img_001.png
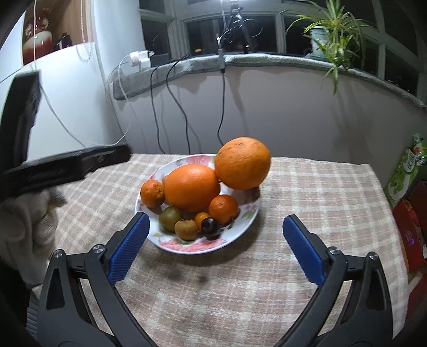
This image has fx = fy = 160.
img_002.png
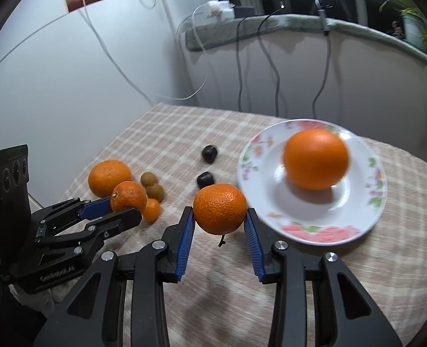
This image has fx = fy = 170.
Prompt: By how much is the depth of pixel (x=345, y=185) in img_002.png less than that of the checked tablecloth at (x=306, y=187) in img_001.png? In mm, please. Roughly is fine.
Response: 85 millimeters.

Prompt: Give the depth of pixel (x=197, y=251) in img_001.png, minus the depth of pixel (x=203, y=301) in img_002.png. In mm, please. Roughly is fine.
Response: 28 millimeters.

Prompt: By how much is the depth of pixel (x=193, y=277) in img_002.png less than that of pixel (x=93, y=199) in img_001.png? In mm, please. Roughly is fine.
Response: 130 millimeters.

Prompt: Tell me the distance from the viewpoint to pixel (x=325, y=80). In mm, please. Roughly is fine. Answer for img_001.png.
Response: 312 millimeters.

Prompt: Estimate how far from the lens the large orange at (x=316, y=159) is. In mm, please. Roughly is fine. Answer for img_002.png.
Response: 137 millimeters.

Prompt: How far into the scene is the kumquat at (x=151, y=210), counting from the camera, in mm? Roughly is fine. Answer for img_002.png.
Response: 195 millimeters.

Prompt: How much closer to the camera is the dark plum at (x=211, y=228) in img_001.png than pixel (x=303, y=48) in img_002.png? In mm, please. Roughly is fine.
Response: 111 millimeters.

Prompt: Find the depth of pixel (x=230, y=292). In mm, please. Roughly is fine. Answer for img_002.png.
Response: 130 millimeters.

